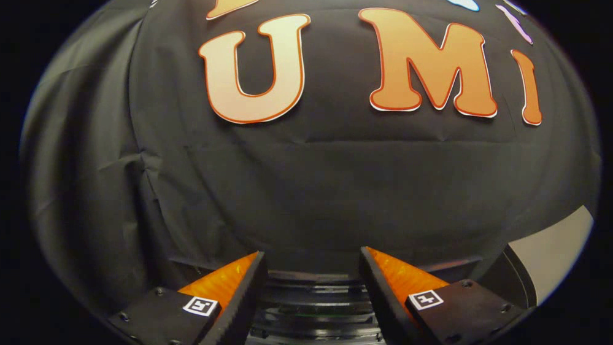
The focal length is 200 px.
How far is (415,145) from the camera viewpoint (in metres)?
0.422

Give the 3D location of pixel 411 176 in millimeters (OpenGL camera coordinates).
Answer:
(265, -13, -451)

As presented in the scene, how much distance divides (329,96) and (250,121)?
209 millimetres

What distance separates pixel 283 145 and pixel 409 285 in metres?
0.447

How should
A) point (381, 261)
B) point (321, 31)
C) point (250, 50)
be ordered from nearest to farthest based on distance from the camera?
point (381, 261) < point (321, 31) < point (250, 50)

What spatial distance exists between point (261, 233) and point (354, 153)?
1.356 feet

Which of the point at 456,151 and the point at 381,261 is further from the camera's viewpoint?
the point at 456,151

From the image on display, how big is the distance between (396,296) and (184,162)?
0.665 metres

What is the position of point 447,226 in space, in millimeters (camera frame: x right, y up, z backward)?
(437, -198, -475)

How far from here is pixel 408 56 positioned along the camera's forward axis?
1.107 ft

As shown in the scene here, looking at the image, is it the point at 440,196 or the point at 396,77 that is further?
the point at 440,196

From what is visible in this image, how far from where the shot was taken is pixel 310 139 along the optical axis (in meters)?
0.466

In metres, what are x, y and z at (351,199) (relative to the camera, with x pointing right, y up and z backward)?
(0.118, -0.082, -0.503)

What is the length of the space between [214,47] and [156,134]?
369mm

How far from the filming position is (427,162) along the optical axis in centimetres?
43.0

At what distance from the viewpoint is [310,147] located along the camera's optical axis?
47.5cm

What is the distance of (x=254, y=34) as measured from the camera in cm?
38.3

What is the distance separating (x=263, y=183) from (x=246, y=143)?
132mm

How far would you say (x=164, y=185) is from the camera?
53.3cm

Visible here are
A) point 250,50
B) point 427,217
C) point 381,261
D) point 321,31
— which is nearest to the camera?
point 381,261

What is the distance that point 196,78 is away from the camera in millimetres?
460

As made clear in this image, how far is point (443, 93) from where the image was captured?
1.162 feet
